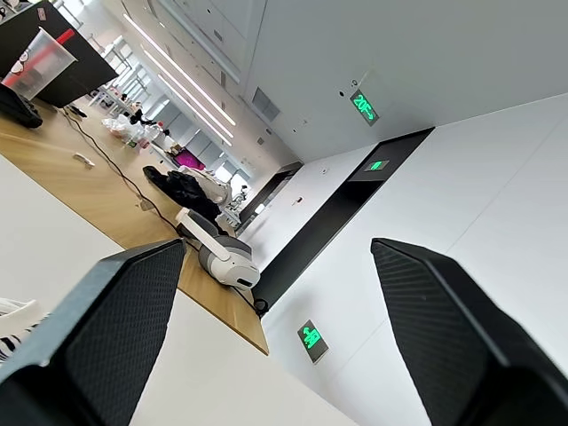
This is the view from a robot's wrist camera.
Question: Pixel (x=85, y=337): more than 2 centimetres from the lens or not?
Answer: Yes.

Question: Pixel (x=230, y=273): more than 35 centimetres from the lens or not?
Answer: Yes.

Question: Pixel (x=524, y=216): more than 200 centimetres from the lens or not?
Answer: No.

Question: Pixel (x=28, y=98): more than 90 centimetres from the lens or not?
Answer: No.

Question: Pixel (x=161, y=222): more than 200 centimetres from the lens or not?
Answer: No.

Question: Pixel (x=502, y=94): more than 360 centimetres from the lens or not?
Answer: No.

